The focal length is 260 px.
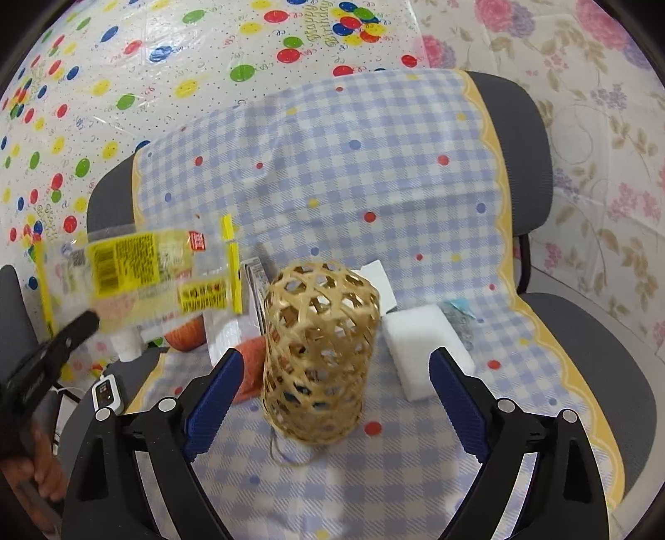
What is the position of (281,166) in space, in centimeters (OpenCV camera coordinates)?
(-7.1, -15.3, 30.6)

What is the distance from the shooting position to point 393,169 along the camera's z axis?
0.989ft

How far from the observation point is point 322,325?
12.5 cm

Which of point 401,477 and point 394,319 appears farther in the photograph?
point 394,319

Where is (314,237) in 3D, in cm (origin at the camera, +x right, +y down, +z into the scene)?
(-2.8, -6.1, 34.2)

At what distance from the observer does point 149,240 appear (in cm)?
18.1

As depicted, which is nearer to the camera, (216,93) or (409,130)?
(409,130)

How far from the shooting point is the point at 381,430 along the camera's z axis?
0.20 metres

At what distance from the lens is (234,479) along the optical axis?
160mm

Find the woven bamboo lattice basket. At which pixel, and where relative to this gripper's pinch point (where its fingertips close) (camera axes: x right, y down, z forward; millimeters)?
(320, 353), offset (-9, 1, 1)

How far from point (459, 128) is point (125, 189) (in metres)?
0.55

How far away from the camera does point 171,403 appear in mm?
64

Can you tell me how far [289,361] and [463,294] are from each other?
0.993ft

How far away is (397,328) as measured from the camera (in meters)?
0.26

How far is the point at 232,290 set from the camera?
0.26 m

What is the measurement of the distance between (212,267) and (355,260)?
0.19 metres

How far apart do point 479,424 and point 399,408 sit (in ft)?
0.56

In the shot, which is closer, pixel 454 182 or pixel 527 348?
pixel 527 348
